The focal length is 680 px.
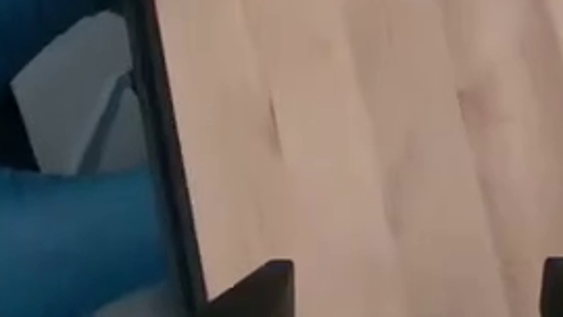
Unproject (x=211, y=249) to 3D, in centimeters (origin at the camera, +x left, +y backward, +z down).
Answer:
(3.5, -35.5, 4.7)

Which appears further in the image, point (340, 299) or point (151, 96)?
point (151, 96)

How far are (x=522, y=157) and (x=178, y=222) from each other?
17.9 centimetres

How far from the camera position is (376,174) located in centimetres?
32.4

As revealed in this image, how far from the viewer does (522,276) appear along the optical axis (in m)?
0.293

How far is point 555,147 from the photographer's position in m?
0.292

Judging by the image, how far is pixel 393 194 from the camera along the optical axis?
1.048 feet

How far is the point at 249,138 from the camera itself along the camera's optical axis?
35.2cm

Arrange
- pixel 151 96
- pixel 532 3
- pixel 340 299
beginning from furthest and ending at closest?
1. pixel 151 96
2. pixel 340 299
3. pixel 532 3

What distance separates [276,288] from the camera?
0.092 metres

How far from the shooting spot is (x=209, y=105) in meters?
0.363

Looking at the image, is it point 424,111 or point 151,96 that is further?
point 151,96

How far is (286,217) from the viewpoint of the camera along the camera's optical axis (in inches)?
13.40

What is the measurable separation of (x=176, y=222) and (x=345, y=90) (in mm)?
114

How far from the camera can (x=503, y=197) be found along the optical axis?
299mm

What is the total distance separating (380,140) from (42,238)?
328mm

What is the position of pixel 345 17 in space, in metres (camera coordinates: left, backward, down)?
(-0.033, -0.337, -0.070)

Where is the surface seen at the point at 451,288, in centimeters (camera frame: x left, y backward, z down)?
(-7.9, -30.5, 6.0)

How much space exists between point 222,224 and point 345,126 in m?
0.082

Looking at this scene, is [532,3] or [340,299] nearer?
[532,3]

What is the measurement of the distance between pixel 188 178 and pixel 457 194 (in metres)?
0.142

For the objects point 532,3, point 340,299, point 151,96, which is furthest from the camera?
point 151,96

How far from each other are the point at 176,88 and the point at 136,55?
0.106 feet
